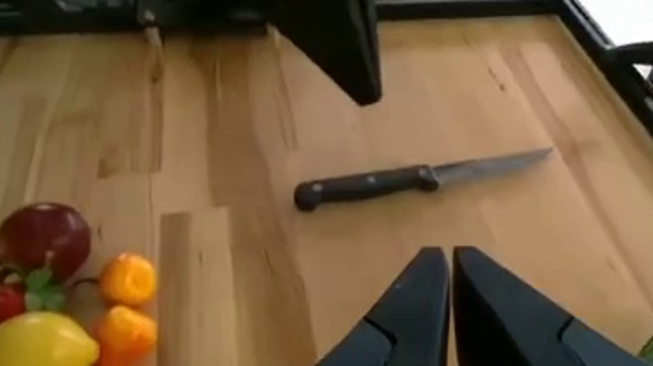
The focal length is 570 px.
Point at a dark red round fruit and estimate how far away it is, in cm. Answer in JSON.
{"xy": [43, 232], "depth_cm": 32.0}
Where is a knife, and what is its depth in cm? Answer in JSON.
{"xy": [423, 177], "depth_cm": 42.6}
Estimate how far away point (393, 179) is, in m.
0.419
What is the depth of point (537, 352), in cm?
6.5
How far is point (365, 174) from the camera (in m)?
0.419
